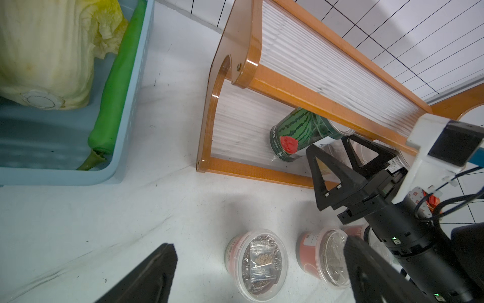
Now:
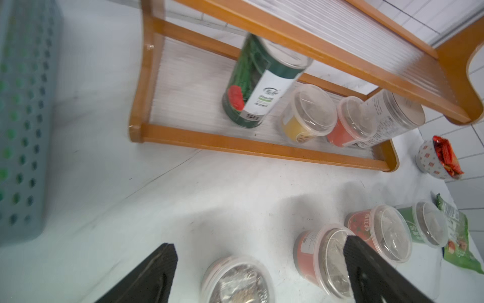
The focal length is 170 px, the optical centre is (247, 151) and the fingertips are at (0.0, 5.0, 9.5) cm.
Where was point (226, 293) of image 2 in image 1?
[253, 253]
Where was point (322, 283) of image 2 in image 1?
[320, 270]
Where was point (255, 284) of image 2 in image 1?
[274, 253]
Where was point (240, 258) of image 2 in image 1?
[265, 230]
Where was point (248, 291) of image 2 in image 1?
[268, 256]
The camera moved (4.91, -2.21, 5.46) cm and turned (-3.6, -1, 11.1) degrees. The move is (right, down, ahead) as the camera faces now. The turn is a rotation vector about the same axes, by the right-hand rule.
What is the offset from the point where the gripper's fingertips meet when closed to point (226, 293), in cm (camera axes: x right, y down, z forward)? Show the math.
In image 1: (253, 253)
Lens distortion: small
Corrected for the turn = (253, 253) rotated by (3.6, 1, -11.1) degrees = (274, 236)
Shift in y = 236 - 293 = -57 px
Pixels from centre = 236 - 151 = 85 px
Depth = (focal length * move down - pixels from centre * move ahead) / shift = (170 * (-2.21) - 85 * 5.46) / (-57) = (-375.7 - 464.1) / (-57) = -839.8 / (-57) = 14.7 cm
Right of the camera: about -1.9 cm
Down from the camera: about 11.5 cm
From the fingertips = (right, down, depth) - fingertips = (-1.9, 11.5, 14.7) - (0.0, 5.0, 9.5) = (-1.9, 6.5, 5.2) cm
Would the fingertips close on that exact spot? no
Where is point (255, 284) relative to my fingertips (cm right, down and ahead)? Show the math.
In image 1: (274, 253)
Lens distortion: small
Corrected for the turn = (274, 253) rotated by (3.6, 1, -11.1) degrees = (294, 232)
Shift in y = 232 - 284 = -52 px
Pixels from centre = 232 - 151 = 81 px
Depth = (focal length * move down - pixels from centre * move ahead) / shift = (170 * (-2.21) - 81 * 5.46) / (-52) = (-375.7 - 442.26) / (-52) = -817.96 / (-52) = 15.7 cm
Right of the camera: about 0.7 cm
Down from the camera: about 11.5 cm
From the fingertips = (right, down, depth) - fingertips = (0.7, 11.5, 15.7) - (0.0, 5.0, 9.5) = (0.7, 6.5, 6.2) cm
Would the fingertips close on that exact spot? no
